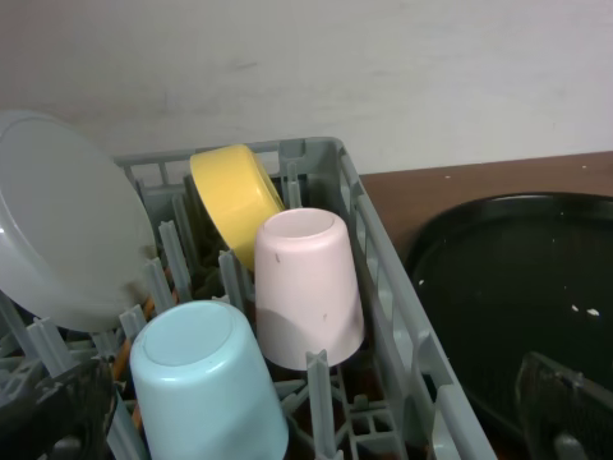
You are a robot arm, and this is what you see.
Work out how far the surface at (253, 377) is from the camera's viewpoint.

197 millimeters from the camera.

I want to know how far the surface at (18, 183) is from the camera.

267 millimeters or so.

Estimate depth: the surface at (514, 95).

About 582 millimeters from the camera.

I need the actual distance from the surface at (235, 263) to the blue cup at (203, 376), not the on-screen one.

Roughly 123 millimeters.

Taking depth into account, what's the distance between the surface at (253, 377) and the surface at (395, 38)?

About 490 millimeters apart.

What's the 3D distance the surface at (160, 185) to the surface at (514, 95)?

~496 millimeters

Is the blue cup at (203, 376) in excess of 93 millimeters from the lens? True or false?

true

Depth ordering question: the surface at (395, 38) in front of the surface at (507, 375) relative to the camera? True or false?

false

